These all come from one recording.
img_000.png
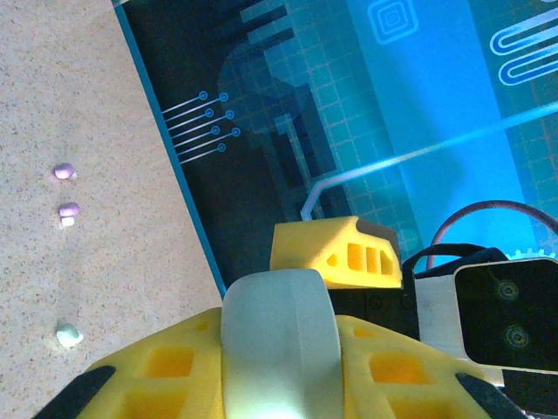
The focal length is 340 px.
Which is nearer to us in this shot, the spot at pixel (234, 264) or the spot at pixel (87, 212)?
The spot at pixel (87, 212)
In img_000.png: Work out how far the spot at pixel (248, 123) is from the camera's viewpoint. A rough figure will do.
673 mm
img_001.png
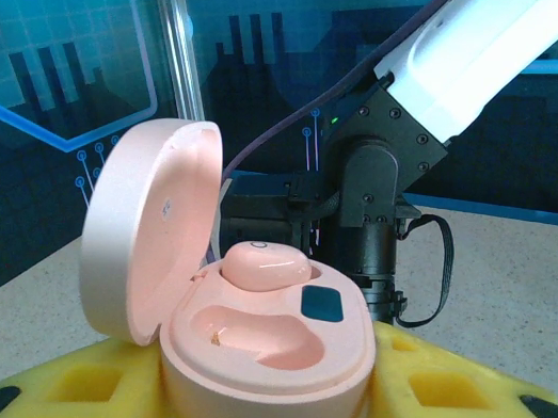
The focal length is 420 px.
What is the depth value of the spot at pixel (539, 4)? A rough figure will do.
208 mm
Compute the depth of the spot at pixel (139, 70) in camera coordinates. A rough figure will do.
738 mm
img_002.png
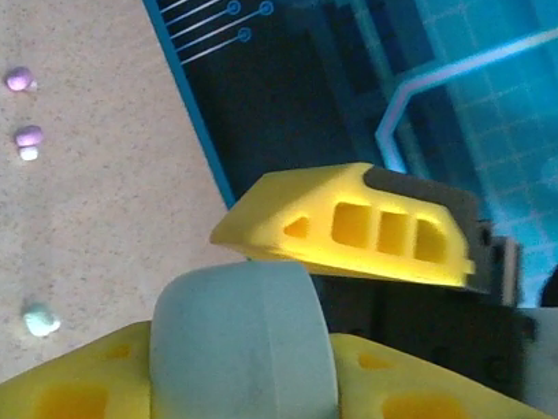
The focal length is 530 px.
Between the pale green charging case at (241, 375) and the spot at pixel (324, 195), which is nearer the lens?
The pale green charging case at (241, 375)
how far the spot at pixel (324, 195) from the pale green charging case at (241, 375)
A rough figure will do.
65 mm
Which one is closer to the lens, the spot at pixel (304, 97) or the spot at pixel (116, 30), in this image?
The spot at pixel (116, 30)
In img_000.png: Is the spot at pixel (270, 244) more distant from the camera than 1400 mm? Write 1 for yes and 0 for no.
0
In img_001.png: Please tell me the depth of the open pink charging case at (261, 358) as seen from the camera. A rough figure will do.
76 mm
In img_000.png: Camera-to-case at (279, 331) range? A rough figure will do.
69 mm
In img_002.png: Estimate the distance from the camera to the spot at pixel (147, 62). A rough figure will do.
590 mm
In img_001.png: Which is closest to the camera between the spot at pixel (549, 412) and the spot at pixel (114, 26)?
The spot at pixel (549, 412)
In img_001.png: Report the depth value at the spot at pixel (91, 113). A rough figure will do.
668 mm
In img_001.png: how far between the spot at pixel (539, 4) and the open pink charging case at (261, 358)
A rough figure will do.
228 mm
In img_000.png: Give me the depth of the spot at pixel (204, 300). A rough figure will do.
605 mm
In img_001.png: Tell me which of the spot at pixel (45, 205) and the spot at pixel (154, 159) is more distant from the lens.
The spot at pixel (45, 205)
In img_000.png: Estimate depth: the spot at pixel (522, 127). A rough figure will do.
591 mm
